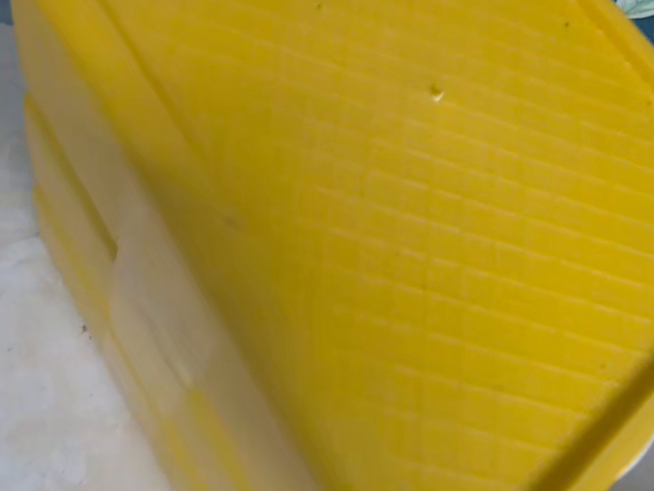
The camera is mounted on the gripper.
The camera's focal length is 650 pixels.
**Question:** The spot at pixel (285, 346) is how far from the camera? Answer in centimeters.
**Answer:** 15.7 centimeters.

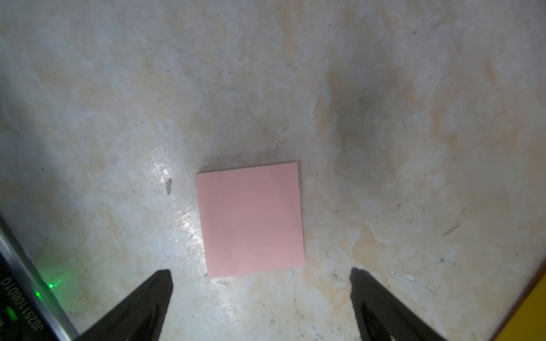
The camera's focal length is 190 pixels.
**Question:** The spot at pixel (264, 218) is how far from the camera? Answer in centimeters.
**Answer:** 14.8 centimeters.

